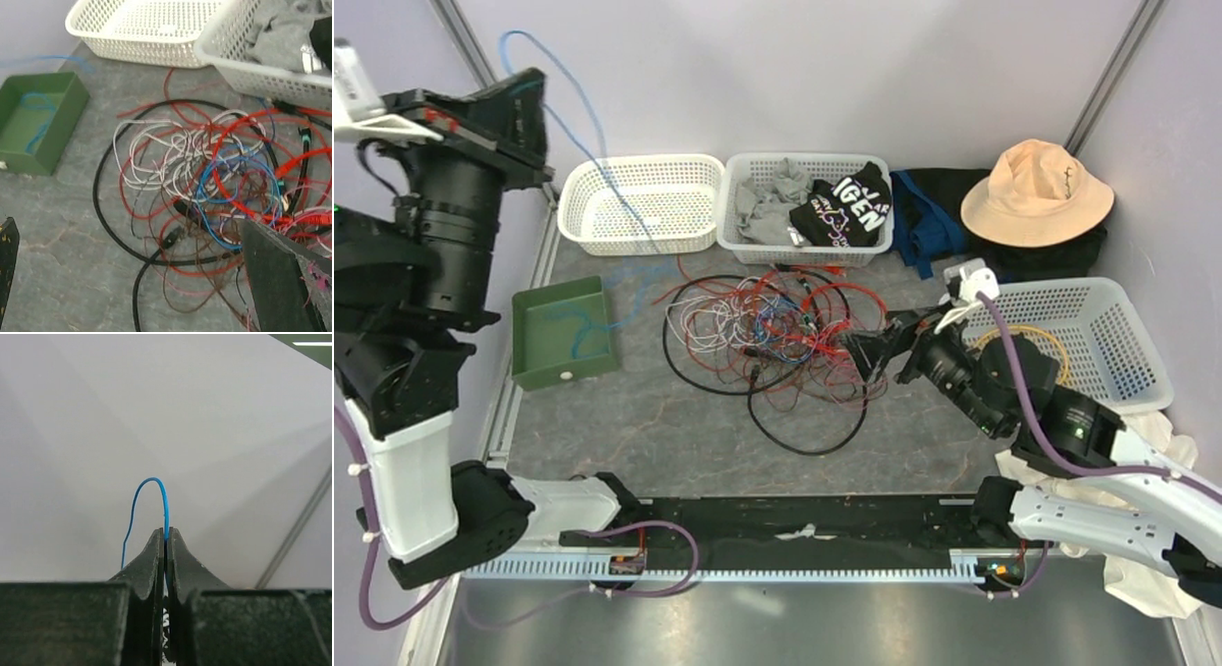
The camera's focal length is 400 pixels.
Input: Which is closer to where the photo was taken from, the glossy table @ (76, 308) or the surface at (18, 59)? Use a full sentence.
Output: In the comparison between the glossy table @ (76, 308) and the surface at (18, 59), the closer to the camera is the glossy table @ (76, 308).
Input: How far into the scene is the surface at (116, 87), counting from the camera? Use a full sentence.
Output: Relative to the camera, the surface at (116, 87) sits at a depth of 75.6 centimetres.
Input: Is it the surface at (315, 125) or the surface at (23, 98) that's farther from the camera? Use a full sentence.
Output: Seen from the camera, of the surface at (315, 125) and the surface at (23, 98) the further one is the surface at (23, 98).
